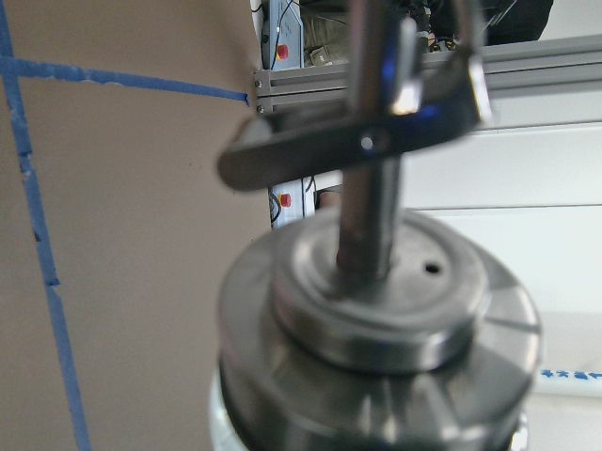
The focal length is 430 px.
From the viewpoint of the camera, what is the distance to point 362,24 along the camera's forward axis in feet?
0.30

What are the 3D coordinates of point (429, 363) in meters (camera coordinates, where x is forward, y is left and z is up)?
(0.099, -0.029, -0.032)

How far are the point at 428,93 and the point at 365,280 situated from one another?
4.8cm

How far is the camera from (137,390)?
0.35 m

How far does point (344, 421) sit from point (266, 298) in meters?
0.04

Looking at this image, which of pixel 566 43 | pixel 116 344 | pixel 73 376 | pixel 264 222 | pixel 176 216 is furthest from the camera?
pixel 264 222

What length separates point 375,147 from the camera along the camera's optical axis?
9.7cm

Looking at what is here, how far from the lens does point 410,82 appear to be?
0.313 ft

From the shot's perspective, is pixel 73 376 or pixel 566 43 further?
pixel 566 43

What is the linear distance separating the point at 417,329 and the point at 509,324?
0.03 metres

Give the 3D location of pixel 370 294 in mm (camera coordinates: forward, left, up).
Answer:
(107, -17, -17)

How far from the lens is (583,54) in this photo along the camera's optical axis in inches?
19.02

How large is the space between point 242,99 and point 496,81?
311 millimetres

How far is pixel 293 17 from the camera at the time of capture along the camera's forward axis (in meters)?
1.07

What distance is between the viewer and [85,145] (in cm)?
29.7

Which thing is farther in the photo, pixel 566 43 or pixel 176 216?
pixel 566 43

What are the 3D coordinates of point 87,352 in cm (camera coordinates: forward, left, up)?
(29.5, 14.6, -8.7)

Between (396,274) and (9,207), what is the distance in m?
0.23

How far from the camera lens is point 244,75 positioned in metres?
0.56

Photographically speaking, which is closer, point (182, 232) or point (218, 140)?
point (182, 232)

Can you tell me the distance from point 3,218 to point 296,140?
212mm

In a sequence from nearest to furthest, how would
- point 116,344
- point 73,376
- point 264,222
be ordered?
point 73,376
point 116,344
point 264,222

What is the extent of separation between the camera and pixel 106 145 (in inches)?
12.50
